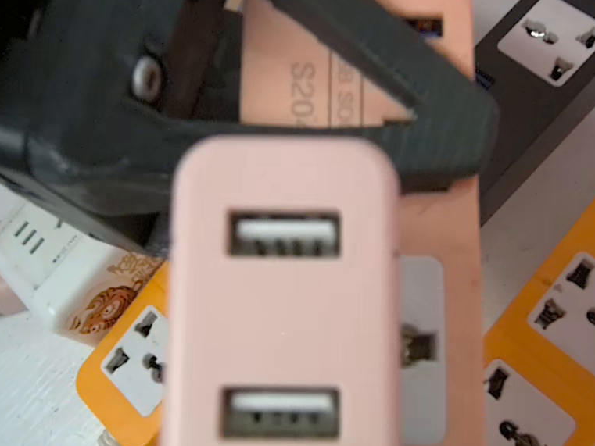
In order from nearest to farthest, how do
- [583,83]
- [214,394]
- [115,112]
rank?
1. [214,394]
2. [115,112]
3. [583,83]

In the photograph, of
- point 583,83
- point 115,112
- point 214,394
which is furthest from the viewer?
point 583,83

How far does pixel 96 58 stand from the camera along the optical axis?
0.10m

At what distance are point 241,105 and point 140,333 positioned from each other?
0.14 m

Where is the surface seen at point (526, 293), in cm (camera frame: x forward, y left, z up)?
(19.4, -8.8, -2.6)

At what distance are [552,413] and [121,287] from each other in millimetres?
182

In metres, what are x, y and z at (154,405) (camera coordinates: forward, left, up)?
(0.215, 0.058, -0.071)

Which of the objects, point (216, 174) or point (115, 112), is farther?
point (115, 112)

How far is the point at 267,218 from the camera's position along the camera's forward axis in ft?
0.21

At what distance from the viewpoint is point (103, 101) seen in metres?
0.10

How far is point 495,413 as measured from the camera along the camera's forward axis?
0.18 metres

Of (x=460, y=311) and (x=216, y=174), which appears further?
(x=460, y=311)

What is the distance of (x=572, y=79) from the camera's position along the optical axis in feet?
0.73

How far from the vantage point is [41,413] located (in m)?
0.26

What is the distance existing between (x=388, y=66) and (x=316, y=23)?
17 mm

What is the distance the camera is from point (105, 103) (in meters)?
0.10

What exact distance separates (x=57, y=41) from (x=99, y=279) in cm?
13.9

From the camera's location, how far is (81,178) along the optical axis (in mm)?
96

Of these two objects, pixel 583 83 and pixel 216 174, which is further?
pixel 583 83

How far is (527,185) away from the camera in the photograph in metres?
0.24

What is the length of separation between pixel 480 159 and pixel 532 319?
10.8cm

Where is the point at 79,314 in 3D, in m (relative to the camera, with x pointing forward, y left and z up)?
(0.222, 0.090, -0.037)

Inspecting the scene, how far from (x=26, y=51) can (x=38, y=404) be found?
0.21 meters
